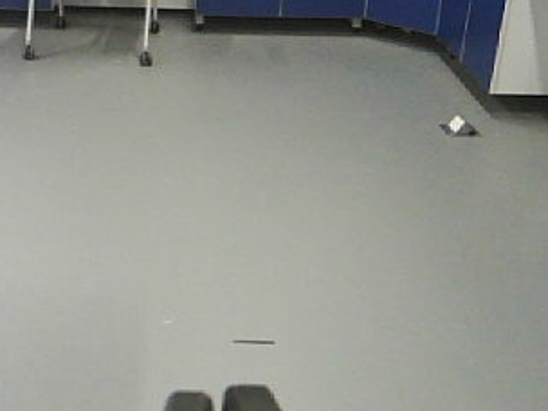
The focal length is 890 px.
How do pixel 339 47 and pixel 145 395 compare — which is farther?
pixel 339 47

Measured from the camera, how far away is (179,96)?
3.276 metres

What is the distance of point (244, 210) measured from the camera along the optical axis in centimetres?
244.1

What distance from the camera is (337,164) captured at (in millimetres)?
2762

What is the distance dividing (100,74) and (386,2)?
1400 mm

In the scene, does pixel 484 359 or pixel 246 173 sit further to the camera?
pixel 246 173

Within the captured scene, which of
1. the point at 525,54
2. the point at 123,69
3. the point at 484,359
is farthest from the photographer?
the point at 123,69

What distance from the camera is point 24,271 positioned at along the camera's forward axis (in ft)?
6.793

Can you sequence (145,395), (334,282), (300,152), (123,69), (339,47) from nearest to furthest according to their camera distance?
1. (145,395)
2. (334,282)
3. (300,152)
4. (123,69)
5. (339,47)

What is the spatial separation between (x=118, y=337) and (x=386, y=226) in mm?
868

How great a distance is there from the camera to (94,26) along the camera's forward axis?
4.100 m

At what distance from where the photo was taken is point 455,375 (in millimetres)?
1815

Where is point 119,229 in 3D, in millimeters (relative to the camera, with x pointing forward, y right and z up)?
(2294, -402, -64)

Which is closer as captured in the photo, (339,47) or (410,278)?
(410,278)

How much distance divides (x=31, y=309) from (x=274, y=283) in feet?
1.850

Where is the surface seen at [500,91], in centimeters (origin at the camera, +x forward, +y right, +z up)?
(324.7, 80.4, 40.7)

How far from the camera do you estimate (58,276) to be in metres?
2.054

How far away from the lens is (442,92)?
3.474m

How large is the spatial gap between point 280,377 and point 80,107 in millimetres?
1672

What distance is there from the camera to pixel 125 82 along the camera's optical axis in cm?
339.7

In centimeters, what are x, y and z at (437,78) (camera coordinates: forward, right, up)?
(361.9, 64.9, 50.7)

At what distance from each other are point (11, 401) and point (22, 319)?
27.9 centimetres

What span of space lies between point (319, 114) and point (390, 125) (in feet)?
0.820
